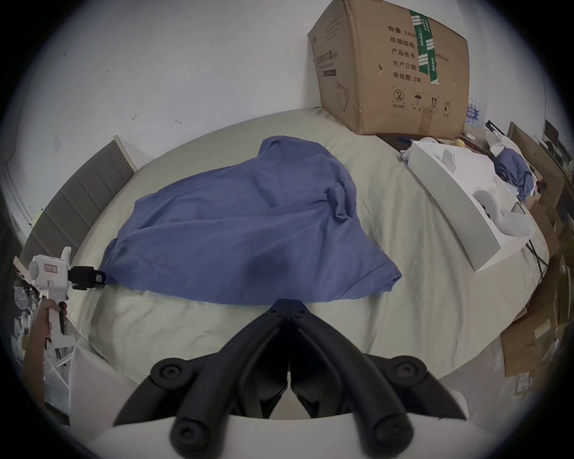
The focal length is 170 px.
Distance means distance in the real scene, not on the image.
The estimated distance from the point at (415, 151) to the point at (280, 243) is 34.0 cm.
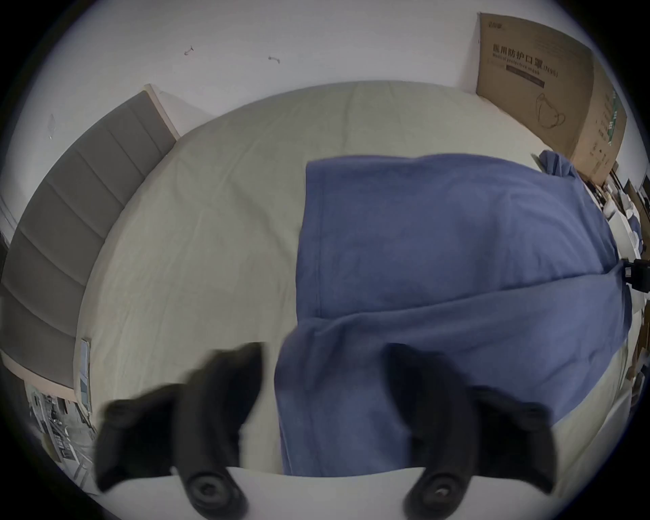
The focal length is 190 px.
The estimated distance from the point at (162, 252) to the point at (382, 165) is 31.7 cm.
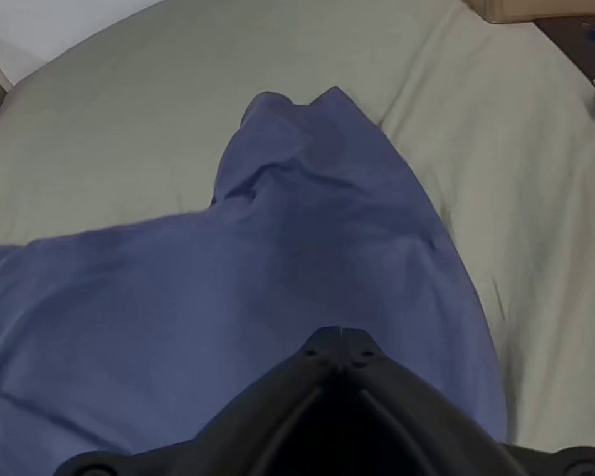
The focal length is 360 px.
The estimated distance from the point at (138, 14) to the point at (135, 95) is 55.9 cm.
